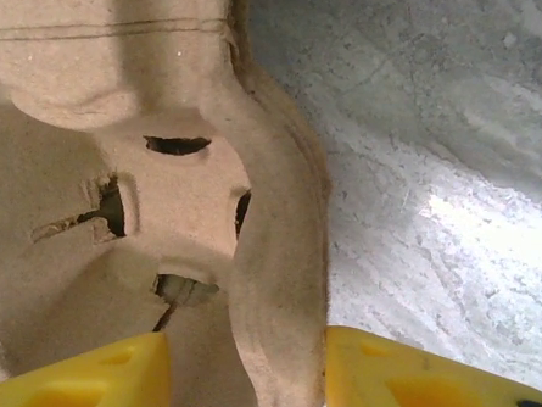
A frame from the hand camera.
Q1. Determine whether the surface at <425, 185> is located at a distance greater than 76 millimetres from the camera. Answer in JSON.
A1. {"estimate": true}

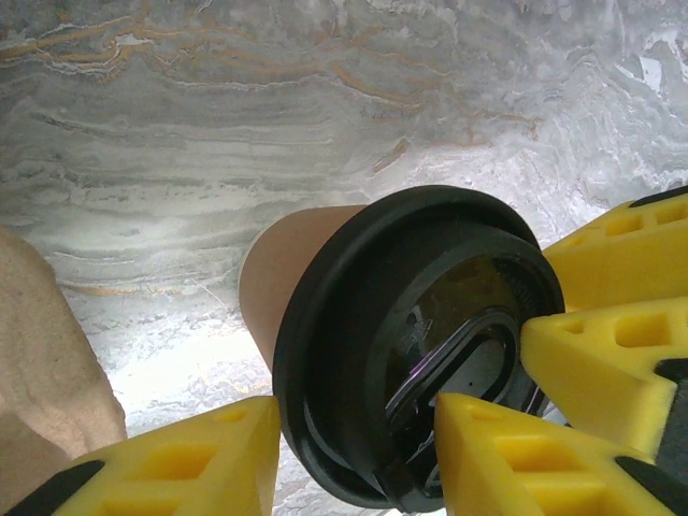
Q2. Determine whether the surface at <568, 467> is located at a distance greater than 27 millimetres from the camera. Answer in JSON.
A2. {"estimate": true}

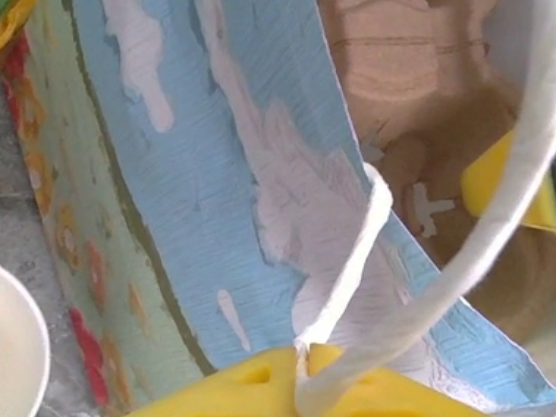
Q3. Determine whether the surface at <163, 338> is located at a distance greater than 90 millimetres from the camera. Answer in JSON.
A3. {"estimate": true}

